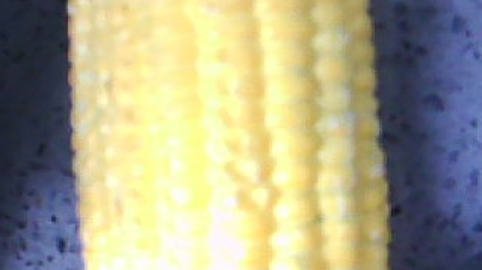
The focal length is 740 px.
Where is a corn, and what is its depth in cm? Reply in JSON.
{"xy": [230, 171], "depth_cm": 9.1}
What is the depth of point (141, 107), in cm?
9.6
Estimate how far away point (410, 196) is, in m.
0.13
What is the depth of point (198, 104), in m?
0.09
